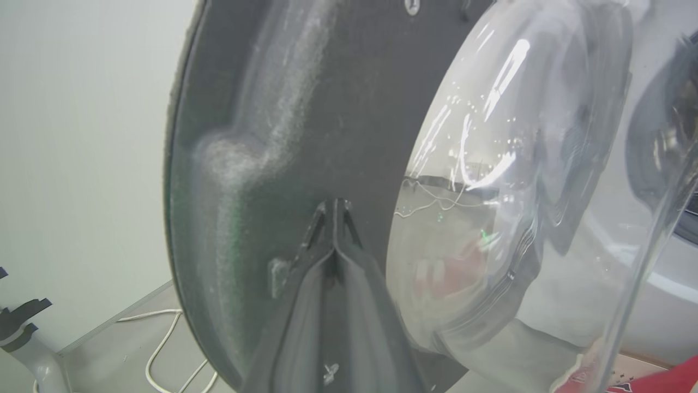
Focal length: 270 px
> what's the real distance the surface at (128, 244) to the surface at (54, 189)
236 millimetres
> So how far away from us is the surface at (128, 244) in this picture?
727 millimetres
> Judge whether the surface at (57, 226) lies more than 350 millimetres away from the camera. True or false?
true
> need distance the surface at (57, 226) to the surface at (107, 114)
281 millimetres
> Is the surface at (63, 304) located more distant from the camera compared to the surface at (54, 189)? True or false?
true
